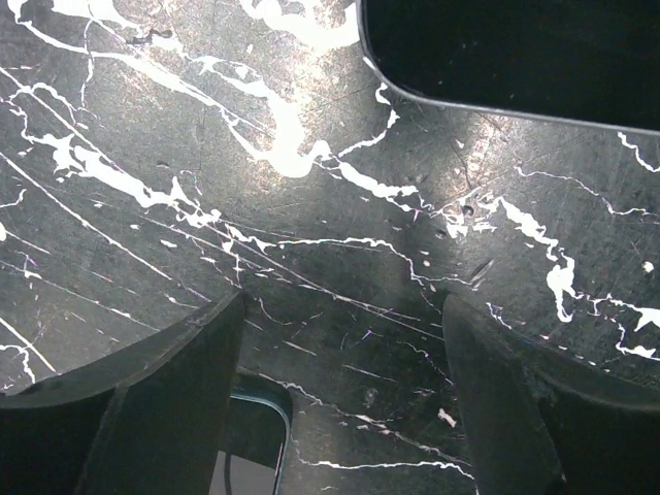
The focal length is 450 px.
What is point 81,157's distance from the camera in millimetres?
145

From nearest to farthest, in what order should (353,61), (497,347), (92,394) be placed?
(92,394), (497,347), (353,61)

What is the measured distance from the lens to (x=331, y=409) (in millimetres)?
159

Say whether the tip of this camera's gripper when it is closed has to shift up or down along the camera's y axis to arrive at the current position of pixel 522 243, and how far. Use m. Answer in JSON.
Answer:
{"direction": "up", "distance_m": 0.020}

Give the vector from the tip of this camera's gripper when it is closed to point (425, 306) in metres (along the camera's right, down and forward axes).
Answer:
(0.028, 0.001, 0.002)

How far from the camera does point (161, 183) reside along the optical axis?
14.6cm

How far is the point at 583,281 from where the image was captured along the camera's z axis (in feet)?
0.48

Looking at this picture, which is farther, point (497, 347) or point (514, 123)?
point (514, 123)

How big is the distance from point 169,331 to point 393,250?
74mm

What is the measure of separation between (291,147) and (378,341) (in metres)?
0.07

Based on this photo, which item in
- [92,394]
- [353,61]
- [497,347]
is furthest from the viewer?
[353,61]

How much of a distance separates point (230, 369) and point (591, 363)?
0.406 feet

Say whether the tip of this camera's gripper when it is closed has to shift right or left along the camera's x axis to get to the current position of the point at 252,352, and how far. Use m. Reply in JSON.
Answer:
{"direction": "left", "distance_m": 0.031}

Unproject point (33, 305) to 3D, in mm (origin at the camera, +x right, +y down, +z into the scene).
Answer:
(-101, 20, 155)

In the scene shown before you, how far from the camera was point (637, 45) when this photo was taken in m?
0.13

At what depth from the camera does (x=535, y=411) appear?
2.91 inches

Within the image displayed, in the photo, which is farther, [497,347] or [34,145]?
[34,145]

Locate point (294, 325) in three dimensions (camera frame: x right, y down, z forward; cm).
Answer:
(-1.2, 2.7, 15.4)

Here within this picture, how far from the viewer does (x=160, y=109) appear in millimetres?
142

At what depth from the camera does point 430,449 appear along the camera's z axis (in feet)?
0.53

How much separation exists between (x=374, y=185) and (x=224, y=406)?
0.08m

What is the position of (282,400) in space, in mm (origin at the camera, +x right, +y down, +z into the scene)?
(-17, 54, 158)

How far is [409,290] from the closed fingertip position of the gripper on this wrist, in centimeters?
2.3

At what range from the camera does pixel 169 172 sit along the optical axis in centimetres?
14.5

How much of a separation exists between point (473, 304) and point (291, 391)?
7.1cm

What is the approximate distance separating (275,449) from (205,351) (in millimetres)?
69
